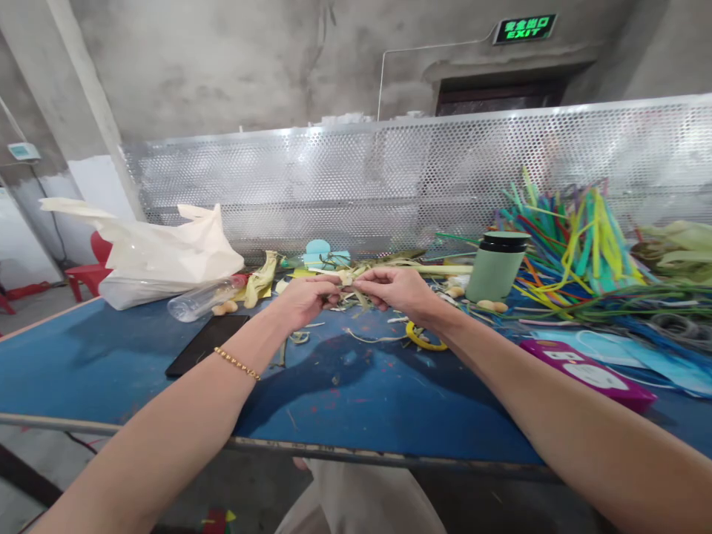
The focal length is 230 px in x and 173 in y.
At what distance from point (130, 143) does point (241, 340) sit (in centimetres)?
81.3

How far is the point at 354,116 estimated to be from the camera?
6.422 feet

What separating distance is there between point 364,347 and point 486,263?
0.326 m

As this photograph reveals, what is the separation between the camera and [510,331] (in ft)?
1.389

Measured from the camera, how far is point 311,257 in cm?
68.1

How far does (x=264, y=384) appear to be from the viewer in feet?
0.874

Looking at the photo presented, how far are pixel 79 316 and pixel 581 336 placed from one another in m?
0.909

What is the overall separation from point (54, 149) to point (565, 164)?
11.577ft

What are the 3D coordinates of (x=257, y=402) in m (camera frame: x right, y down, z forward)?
(-0.109, 0.202, 0.239)

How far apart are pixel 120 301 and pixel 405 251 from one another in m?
0.762

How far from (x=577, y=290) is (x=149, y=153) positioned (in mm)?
1148

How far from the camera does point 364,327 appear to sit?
417mm

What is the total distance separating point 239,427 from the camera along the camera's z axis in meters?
0.212

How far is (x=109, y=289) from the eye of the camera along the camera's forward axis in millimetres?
392

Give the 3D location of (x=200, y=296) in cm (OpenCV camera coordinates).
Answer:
(-31.8, 8.2, 41.4)

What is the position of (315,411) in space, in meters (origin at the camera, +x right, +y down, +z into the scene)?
(-0.044, 0.205, 0.242)

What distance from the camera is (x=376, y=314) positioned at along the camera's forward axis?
482 millimetres

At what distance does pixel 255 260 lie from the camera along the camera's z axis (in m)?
0.740
